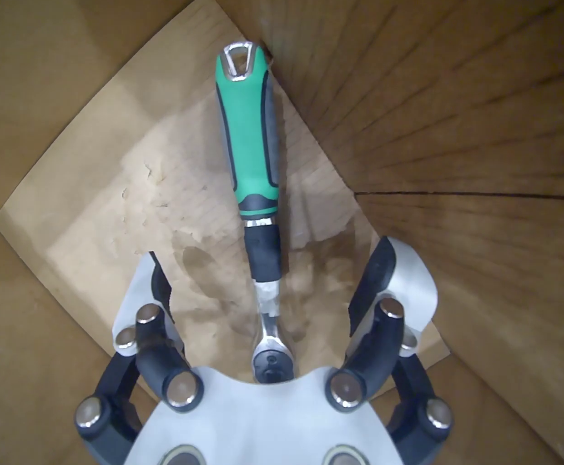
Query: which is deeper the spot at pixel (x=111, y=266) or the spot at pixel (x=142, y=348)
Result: the spot at pixel (x=111, y=266)
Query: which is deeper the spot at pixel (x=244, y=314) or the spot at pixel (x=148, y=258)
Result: the spot at pixel (x=244, y=314)
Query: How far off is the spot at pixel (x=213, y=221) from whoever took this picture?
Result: 149 mm
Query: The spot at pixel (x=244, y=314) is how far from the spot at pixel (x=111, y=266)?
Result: 101 mm
